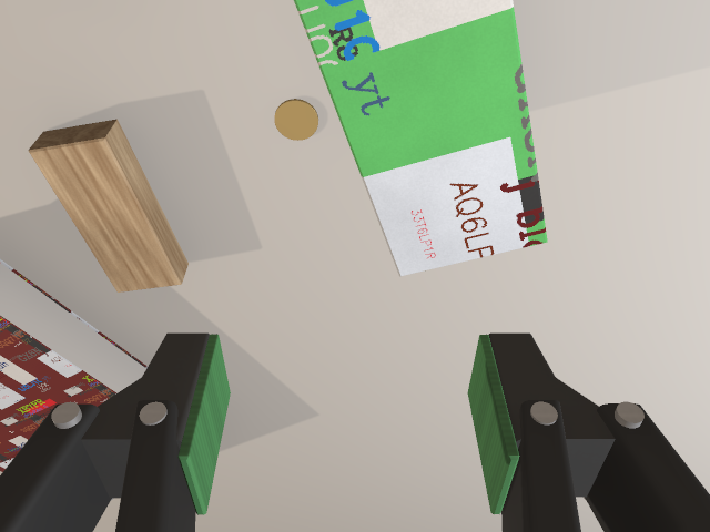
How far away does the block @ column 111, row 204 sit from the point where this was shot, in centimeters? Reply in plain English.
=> The block @ column 111, row 204 sits 30.1 centimeters from the camera.
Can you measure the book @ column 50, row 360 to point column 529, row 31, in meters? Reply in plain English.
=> The direct distance between the book @ column 50, row 360 and point column 529, row 31 works out to 0.333 meters.
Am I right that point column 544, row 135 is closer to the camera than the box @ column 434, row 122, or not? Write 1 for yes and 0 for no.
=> 0
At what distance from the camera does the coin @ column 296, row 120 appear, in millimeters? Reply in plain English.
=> The camera sees the coin @ column 296, row 120 at a depth of 289 millimeters.
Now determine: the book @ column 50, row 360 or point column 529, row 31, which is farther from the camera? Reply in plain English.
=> Given the book @ column 50, row 360 and point column 529, row 31, the farther one from the lens is the book @ column 50, row 360.
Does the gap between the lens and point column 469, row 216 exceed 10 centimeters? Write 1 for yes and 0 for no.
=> 1
